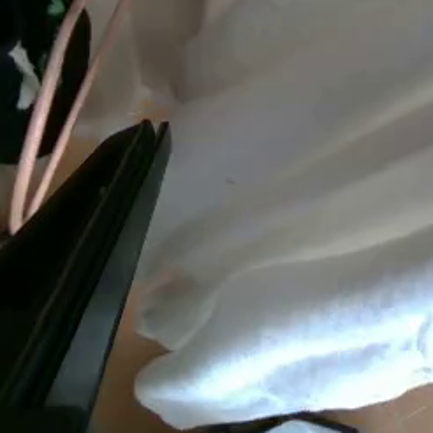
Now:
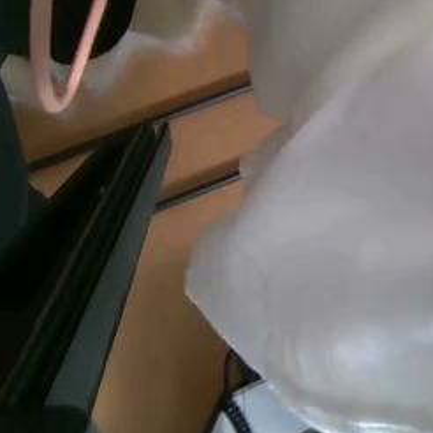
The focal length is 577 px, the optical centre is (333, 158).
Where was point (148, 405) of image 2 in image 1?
out of view
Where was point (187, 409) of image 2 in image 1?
out of view
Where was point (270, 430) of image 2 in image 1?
out of view
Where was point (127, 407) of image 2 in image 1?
out of view
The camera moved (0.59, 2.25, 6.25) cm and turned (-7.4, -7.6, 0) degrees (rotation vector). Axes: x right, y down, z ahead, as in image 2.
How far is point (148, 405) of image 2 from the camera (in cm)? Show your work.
Match in image 1: out of view, so can't triangulate
Depth ≈ 106.3 cm
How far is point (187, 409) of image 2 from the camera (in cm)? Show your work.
Match in image 1: out of view, so can't triangulate
Depth ≈ 107.3 cm
